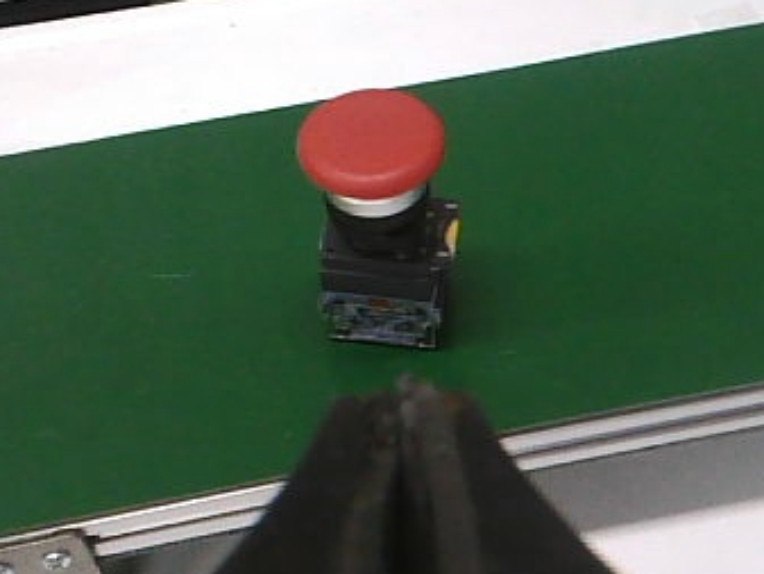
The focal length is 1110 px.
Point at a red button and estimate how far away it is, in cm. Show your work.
Location: (372, 144)
Opposite edges: (298, 145), (445, 145)
Apparent span = 445 - 298 = 147 px
Physical span: about 3.7 cm
Depth = focal length * physical span / apparent span = 1110 * 3.7 / 147 = 27.9 cm
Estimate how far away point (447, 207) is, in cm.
31.6
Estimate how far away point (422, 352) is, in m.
0.330
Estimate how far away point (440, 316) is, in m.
0.332
